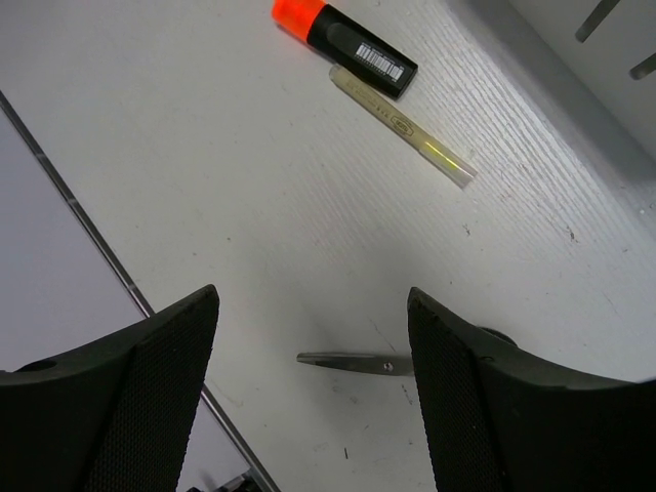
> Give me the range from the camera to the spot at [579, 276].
Approximately 0.248 m
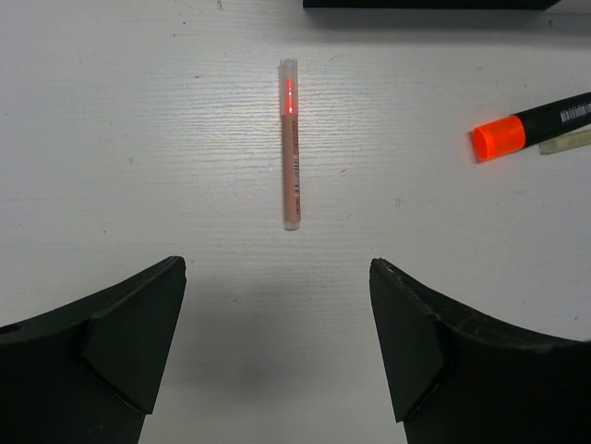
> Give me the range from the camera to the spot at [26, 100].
Approximately 0.241 m
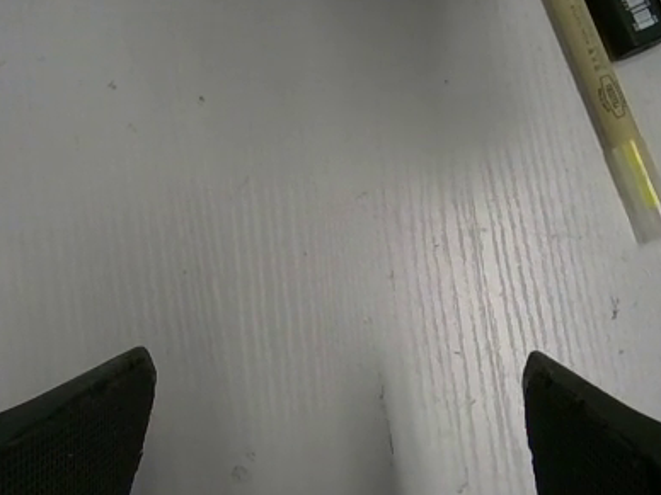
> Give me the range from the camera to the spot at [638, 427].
Approximately 0.097 m
